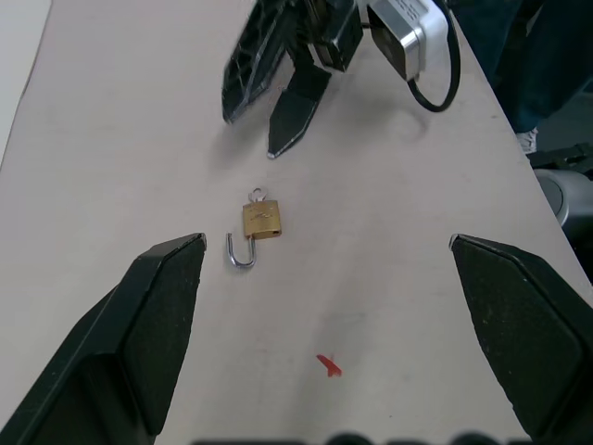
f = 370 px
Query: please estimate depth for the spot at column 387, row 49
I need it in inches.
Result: ~8.7 inches
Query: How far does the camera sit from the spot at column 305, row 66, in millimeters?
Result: ~271 millimeters
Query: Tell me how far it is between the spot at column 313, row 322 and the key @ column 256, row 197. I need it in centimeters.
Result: ~9.1 centimeters
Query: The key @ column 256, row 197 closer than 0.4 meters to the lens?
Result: Yes
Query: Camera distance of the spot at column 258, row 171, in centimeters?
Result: ~25.5 centimeters
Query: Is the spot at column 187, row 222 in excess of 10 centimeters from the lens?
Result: Yes
